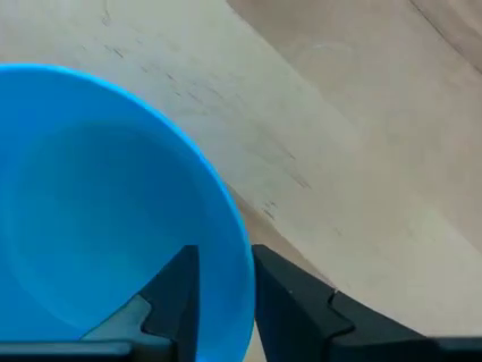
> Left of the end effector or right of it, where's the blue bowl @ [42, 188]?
Left
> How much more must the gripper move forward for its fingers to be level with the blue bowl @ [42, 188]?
About 1.6 in
